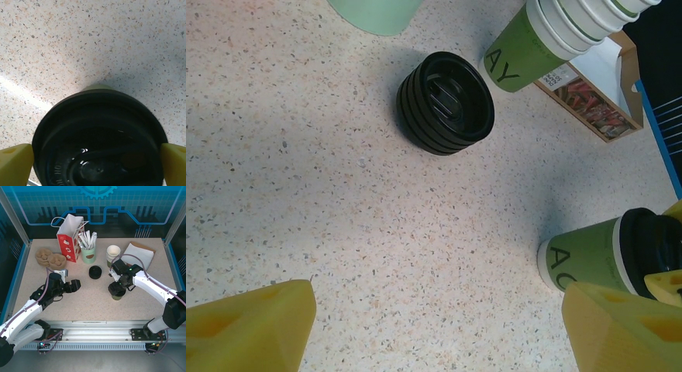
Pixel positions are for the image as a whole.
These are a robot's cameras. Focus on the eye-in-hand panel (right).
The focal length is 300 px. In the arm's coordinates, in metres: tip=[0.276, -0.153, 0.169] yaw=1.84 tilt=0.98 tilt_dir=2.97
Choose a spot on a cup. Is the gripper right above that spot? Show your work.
Cup: pixel (588, 255)
Spot straight below the gripper: (322, 300)
Gap right in the picture: about 0.219 m
Gap up in the picture: about 0.043 m
Picture right, in the arm's axes = (cos(yaw), sin(yaw)) = (cos(1.84), sin(1.84)) = (-0.266, 0.964)
Picture up, in the arm's axes = (-sin(yaw), cos(yaw)) = (-0.964, -0.266)
Move = gap right * picture right + gap up * picture up = 0.219 * (-0.266, 0.964) + 0.043 * (-0.964, -0.266) = (-0.100, 0.200) m
New position = tip + move = (0.276, -0.153) + (-0.100, 0.200) = (0.176, 0.047) m
Length of the move = sqrt((-0.100)^2 + 0.200^2) = 0.224 m
Lined up (within 0.02 m)? 0.224 >= 0.02, so no
